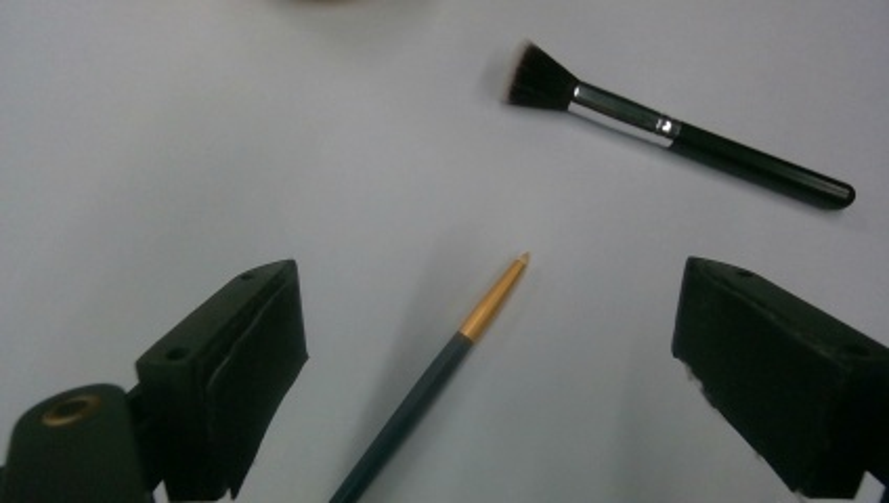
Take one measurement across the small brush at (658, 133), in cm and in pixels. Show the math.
Real span ≈ 13.7 cm
Endpoints: (517, 71), (821, 206)
Span in the image = √((821 − 517)² + (206 − 71)²) = 333 px
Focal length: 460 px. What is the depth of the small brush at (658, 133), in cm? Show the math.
Distance = focal length × real span ÷ span in the image = 460 × 13.7 ÷ 333 = 18.9 cm
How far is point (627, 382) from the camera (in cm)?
16.0
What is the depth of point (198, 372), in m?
0.061
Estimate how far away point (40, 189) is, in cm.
17.8
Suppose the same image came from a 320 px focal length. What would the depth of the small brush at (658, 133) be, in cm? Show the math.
Distance = focal length × real span ÷ span in the image = 320 × 13.7 ÷ 333 = 13.2 cm
